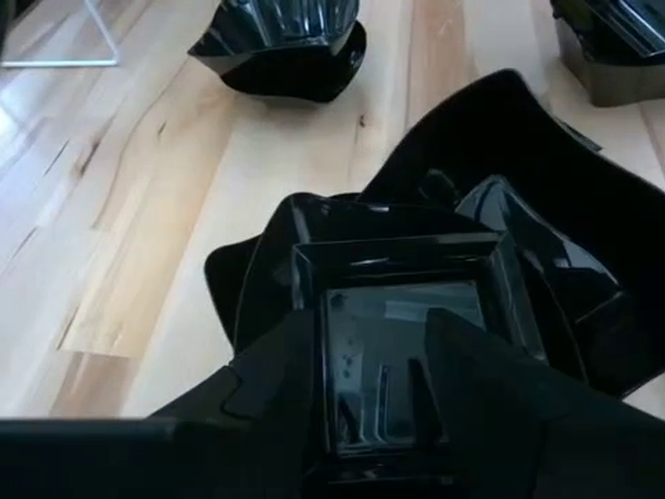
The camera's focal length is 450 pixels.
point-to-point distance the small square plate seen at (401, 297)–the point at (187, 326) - 11.2cm.
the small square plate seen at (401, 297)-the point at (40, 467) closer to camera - The point at (40, 467).
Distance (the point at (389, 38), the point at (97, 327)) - 24.9cm.
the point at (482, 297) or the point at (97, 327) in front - The point at (482, 297).
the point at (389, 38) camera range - 30.0cm.
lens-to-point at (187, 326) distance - 18.7cm.
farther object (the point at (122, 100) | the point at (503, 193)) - The point at (122, 100).
